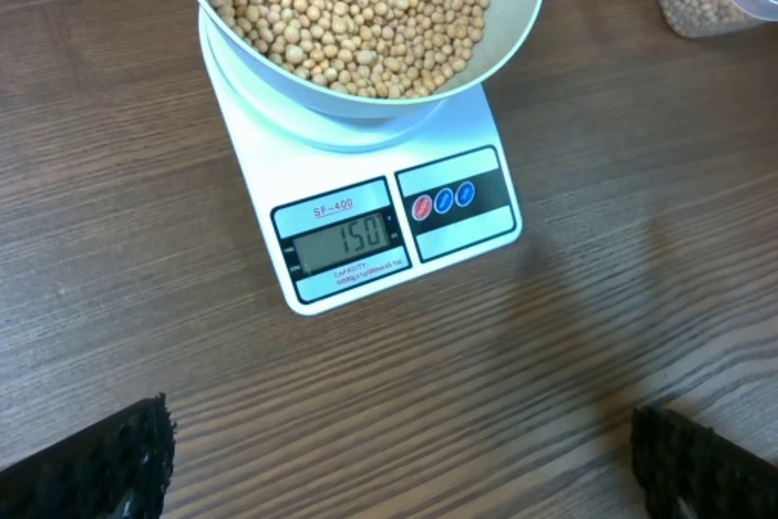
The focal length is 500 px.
(1) Looking down from my wrist, is the bowl at (518,34) off to my left? Answer yes or no.
Solution: No.
(2) wrist cam: the bowl at (518,34) above or below the jaws' center line, how far
Solution: Up by 63 mm.
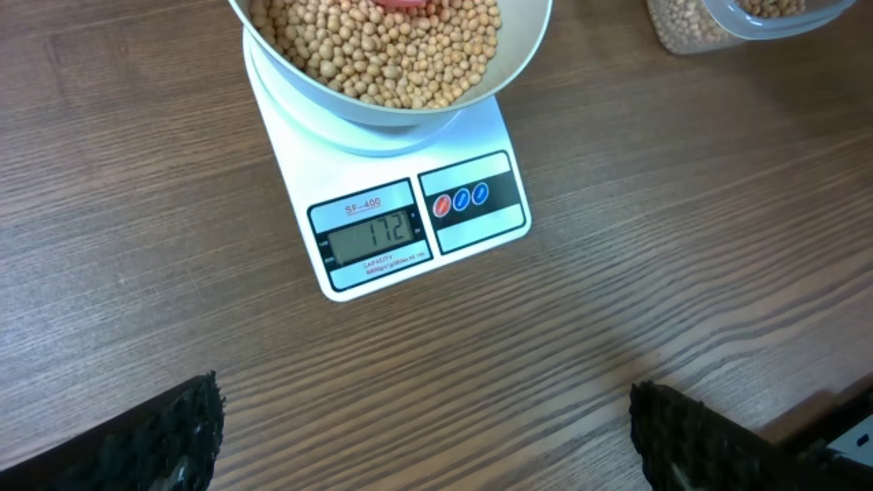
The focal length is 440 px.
(3) Looking down from my wrist, is the bowl at (525,55) off to my left? Answer yes or no.
Solution: No.
(4) wrist cam: the bowl at (525,55) above or below the jaws' center line, how far
Solution: Up by 61 mm.
